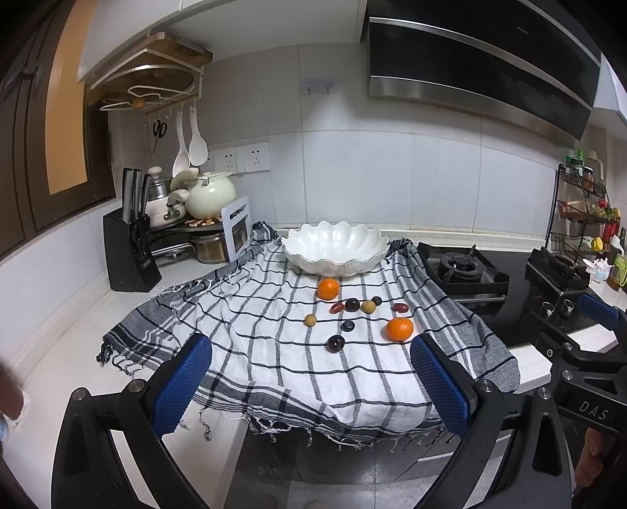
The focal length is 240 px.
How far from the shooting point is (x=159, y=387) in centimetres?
6.8

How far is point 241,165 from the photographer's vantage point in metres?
0.70

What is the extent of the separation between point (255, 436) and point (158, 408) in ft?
1.01

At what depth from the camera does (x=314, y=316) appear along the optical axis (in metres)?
0.43

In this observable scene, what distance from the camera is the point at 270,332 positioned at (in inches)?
16.38

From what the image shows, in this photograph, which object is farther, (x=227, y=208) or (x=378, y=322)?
(x=227, y=208)

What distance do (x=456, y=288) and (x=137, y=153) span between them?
3.367 feet

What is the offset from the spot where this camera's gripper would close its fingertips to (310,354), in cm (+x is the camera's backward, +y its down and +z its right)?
(-23.5, 10.6, 0.0)

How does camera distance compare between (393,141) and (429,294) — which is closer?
(429,294)

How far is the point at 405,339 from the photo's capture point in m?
0.36

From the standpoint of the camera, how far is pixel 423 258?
54.7 centimetres

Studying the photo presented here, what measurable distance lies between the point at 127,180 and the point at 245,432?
553 millimetres

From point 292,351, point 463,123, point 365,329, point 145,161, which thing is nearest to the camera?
point 292,351

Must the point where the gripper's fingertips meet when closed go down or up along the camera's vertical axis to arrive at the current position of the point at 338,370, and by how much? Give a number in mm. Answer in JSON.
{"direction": "down", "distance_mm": 121}

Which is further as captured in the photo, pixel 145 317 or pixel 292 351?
pixel 145 317

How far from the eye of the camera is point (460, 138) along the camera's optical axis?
576 millimetres

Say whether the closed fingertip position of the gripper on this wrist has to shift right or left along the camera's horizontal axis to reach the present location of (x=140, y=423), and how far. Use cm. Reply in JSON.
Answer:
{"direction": "left", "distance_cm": 5.2}

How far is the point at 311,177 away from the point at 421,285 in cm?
45.4

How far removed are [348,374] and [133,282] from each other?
1.919 feet

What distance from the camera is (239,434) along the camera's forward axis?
24.9cm

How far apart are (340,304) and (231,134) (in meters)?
0.62

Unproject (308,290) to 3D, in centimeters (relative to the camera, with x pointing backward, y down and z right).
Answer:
(-53.1, 5.5, -0.4)

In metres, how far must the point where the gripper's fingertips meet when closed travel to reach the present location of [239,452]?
0.25

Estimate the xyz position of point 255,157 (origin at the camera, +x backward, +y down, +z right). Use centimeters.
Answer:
(-69.1, -34.1, -17.3)

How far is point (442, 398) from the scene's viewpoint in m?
0.07

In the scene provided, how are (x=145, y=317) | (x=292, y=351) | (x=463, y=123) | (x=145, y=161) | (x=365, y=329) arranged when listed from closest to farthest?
1. (x=292, y=351)
2. (x=365, y=329)
3. (x=145, y=317)
4. (x=463, y=123)
5. (x=145, y=161)

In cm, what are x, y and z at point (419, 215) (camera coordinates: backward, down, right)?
(-71.8, -16.6, 35.5)
